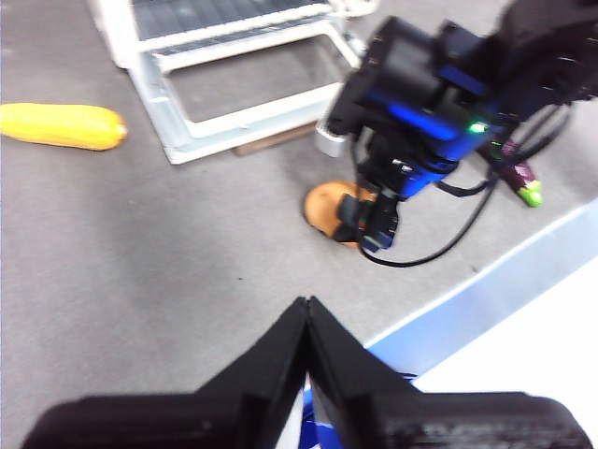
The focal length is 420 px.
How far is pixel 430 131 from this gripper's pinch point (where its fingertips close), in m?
0.23

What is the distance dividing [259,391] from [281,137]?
0.46 meters

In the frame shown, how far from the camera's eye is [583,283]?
51.4 centimetres

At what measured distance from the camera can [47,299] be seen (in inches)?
15.66

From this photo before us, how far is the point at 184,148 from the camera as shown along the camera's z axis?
437 mm

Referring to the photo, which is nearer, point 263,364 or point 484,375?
point 263,364

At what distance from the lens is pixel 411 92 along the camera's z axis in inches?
11.41

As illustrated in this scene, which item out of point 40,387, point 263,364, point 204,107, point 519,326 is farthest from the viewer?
point 204,107

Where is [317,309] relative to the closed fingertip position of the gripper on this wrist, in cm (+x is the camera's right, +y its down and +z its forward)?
(0.2, -0.6, -0.4)

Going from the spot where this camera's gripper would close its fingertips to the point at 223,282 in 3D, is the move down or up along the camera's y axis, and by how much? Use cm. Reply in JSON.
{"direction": "down", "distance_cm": 2.9}

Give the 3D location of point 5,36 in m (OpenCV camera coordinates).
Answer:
(-0.368, -0.231, 0.517)

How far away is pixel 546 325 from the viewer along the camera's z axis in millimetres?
482

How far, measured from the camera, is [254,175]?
0.49m

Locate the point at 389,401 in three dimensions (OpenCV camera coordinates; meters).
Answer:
(0.011, 0.023, 0.055)

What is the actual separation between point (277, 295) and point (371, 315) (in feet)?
0.33

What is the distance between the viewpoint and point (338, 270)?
462 mm

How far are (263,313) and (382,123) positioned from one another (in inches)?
8.69

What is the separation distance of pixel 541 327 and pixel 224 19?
0.53 meters

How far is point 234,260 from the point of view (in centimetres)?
44.6

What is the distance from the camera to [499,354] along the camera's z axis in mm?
460

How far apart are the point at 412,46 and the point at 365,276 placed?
252 millimetres

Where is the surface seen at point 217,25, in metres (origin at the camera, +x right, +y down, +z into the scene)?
(-0.109, -0.245, 0.523)

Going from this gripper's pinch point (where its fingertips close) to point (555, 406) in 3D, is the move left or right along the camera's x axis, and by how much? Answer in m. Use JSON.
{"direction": "right", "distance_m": 0.031}

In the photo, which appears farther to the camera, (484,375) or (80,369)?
(484,375)

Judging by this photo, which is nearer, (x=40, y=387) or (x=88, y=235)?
(x=40, y=387)

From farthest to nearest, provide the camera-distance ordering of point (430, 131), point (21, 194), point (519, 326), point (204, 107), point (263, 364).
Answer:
point (204, 107)
point (519, 326)
point (21, 194)
point (430, 131)
point (263, 364)

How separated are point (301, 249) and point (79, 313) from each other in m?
0.22
